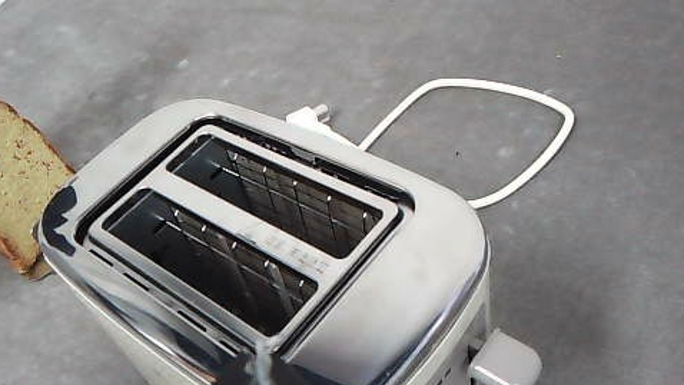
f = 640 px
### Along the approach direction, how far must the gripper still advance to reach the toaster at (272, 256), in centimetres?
Approximately 18.2 centimetres.

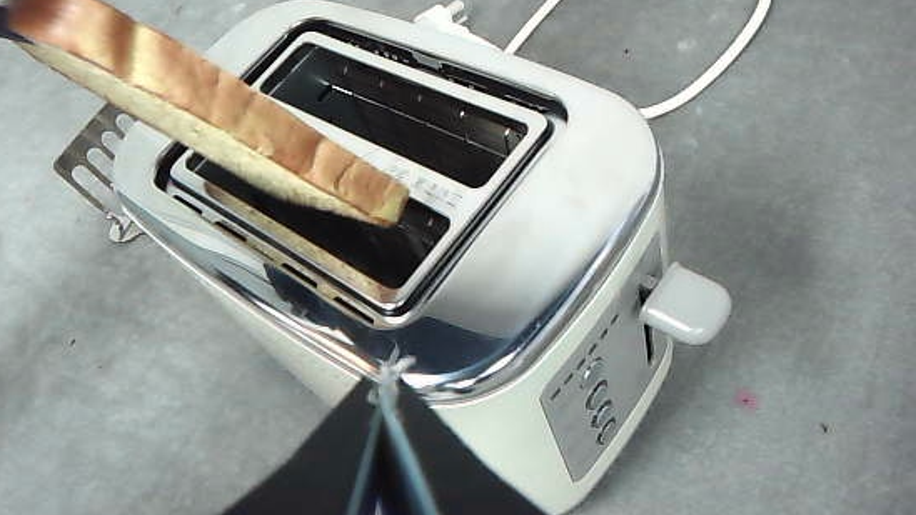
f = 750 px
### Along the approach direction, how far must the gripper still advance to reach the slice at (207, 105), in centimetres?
Approximately 10.8 centimetres.

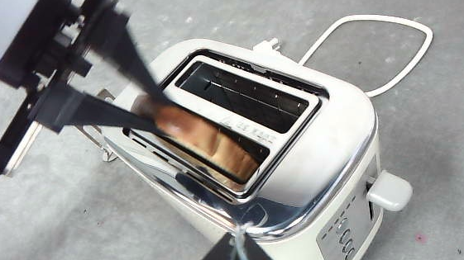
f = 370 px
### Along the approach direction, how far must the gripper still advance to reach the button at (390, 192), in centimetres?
Approximately 14.4 centimetres.

